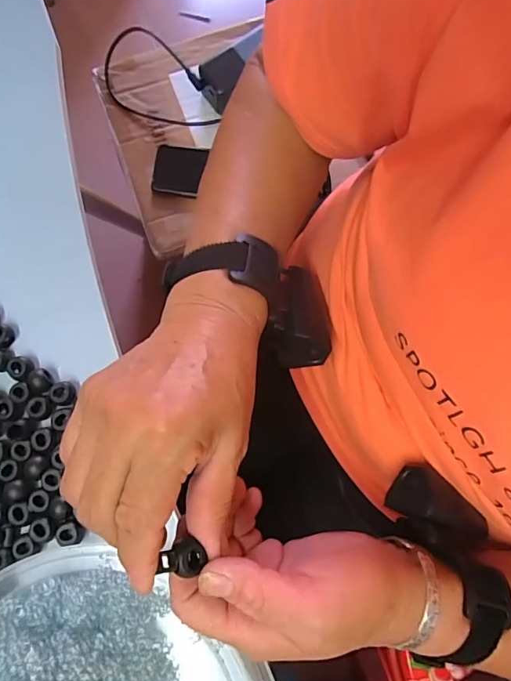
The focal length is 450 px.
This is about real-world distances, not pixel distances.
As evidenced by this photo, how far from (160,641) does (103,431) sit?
0.174 m

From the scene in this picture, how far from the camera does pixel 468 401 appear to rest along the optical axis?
0.701 ft

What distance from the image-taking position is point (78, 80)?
163.3 cm

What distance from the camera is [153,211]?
63.1 centimetres

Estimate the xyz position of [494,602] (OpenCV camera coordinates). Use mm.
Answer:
(126, 139, 235)

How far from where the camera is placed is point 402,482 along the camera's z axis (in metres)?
0.282

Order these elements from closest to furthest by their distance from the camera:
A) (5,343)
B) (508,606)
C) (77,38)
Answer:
(508,606) < (5,343) < (77,38)

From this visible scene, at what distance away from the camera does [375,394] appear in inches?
11.88

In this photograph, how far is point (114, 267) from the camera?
1.089 metres

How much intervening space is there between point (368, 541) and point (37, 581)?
0.212m

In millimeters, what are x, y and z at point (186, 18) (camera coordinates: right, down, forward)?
(-202, -909, 1318)

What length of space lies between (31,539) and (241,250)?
23.4 centimetres

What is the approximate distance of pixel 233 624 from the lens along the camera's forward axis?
0.207 metres

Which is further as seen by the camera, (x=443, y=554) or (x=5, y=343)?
(x=5, y=343)

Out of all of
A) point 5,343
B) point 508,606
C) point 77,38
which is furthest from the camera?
point 77,38

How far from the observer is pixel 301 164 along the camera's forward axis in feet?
0.999

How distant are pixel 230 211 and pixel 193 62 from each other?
21.88 inches

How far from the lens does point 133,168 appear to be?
2.146ft

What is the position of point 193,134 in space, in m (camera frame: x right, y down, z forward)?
(-0.090, -0.291, 0.654)

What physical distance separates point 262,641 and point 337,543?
71 millimetres

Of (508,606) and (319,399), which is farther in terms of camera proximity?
(319,399)

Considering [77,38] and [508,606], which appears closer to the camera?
[508,606]

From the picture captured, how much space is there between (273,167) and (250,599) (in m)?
0.249
